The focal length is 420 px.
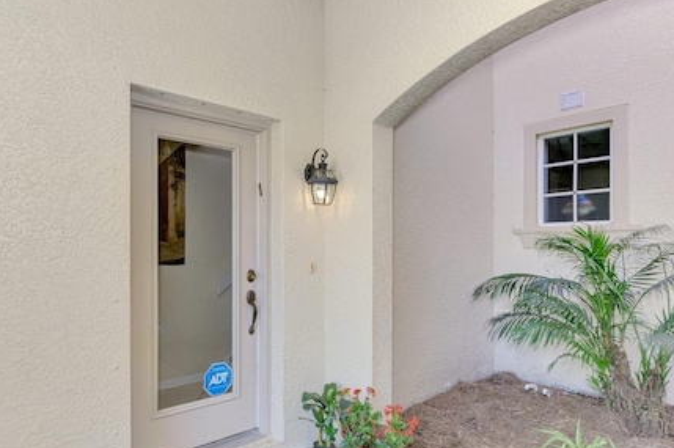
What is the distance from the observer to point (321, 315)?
3.15m

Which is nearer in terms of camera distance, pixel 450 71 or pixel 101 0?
pixel 101 0

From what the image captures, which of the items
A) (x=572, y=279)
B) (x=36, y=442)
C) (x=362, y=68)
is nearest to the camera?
(x=36, y=442)

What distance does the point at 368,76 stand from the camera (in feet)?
9.96

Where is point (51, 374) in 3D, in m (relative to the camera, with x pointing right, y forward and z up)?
(-1.40, 1.84, -0.74)

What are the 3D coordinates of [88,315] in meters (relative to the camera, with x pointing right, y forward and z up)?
(-1.28, 1.98, -0.47)

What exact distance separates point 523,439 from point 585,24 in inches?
143

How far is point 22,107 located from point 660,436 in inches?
178

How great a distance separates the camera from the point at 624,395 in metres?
3.35

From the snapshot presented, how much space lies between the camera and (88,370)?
1967 mm

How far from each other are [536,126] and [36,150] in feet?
14.3

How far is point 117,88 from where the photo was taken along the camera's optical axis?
215 centimetres

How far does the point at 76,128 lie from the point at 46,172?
0.27 metres

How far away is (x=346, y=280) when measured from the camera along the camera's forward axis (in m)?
3.07

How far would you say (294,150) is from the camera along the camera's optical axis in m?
3.03

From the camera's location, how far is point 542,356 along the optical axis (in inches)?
178

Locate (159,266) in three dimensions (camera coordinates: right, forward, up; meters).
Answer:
(-1.10, 2.46, -0.26)

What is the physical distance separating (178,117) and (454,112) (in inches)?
109

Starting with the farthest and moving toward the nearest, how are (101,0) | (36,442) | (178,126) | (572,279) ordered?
(572,279)
(178,126)
(101,0)
(36,442)

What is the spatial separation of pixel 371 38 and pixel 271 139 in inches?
37.6

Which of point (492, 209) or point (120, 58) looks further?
point (492, 209)

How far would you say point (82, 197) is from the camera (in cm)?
199

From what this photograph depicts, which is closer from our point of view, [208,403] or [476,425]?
[208,403]
